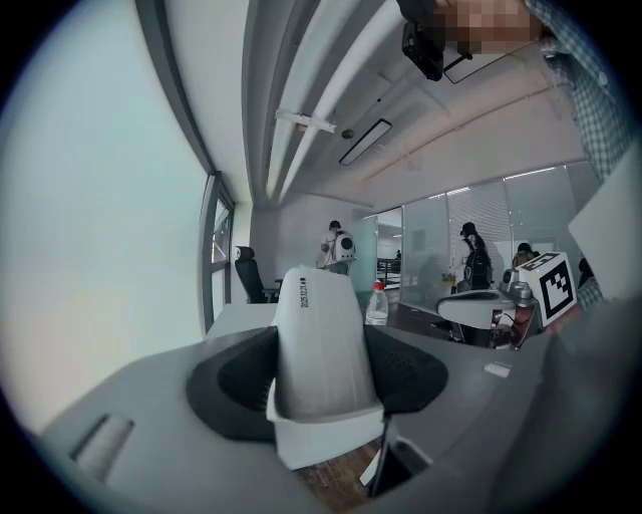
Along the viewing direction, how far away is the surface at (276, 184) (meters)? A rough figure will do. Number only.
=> 1.9
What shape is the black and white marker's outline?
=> Roughly square.
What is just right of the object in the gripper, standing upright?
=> It is a clear plastic bottle.
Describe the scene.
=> A gripper with dark jaws holds a white object over a grey table in an office-like room. Several people stand or sit in the background near glass partitions. Pipes and lights run along the ceiling, and there is a large frosted surface on the left.
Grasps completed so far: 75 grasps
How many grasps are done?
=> 75 grasps have been completed.
